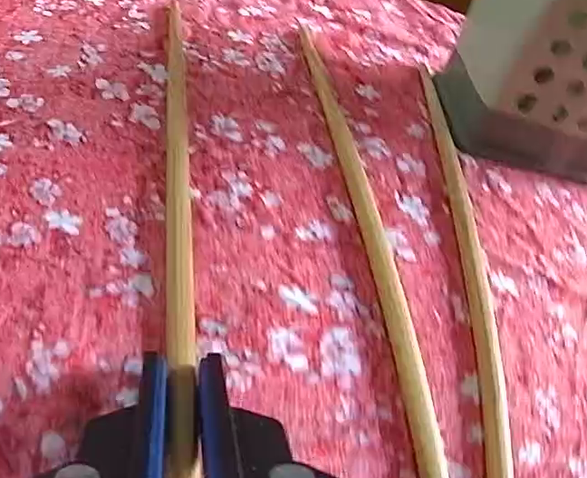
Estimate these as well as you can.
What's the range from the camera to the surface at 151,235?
approx. 0.153 meters
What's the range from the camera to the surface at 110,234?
approx. 0.149 meters
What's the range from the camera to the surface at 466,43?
approx. 0.228 meters
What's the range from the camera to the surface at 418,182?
approx. 0.204 meters
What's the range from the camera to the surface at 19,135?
approx. 0.162 meters
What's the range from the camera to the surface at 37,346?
approx. 0.121 meters
